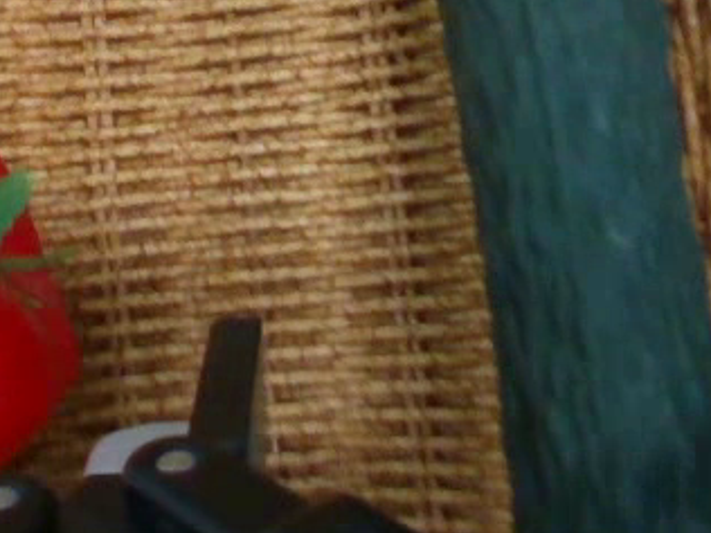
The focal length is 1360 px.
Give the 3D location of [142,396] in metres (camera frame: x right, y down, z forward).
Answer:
(-0.041, 0.025, 0.264)

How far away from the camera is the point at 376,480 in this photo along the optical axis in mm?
255

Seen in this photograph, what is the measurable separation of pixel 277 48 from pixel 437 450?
0.275ft

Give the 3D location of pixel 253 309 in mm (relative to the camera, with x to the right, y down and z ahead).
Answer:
(-20, 8, 262)

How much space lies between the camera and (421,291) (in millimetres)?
257

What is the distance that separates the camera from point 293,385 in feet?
0.85

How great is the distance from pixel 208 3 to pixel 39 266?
0.07 m

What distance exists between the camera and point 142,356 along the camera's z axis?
26.4 cm

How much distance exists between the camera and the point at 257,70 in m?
0.27

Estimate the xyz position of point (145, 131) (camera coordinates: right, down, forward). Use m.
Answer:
(-0.042, -0.027, 0.269)

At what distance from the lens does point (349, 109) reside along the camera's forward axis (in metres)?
0.26

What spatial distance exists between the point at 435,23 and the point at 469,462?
84 millimetres

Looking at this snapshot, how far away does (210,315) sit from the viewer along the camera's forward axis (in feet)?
0.86

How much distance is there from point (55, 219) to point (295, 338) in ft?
0.18

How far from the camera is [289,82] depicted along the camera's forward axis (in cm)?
26.6

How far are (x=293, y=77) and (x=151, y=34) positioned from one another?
31mm

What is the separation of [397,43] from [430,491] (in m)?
0.09

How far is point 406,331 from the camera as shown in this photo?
0.842ft
